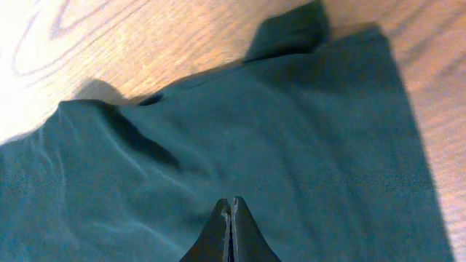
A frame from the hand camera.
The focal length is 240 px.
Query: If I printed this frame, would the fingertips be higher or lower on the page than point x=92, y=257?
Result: higher
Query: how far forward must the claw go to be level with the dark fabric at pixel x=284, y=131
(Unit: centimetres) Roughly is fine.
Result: approx. 11 cm
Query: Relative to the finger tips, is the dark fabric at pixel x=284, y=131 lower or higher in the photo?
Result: higher
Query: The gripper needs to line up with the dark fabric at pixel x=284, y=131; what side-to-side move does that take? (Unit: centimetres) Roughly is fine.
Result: right by 5 cm
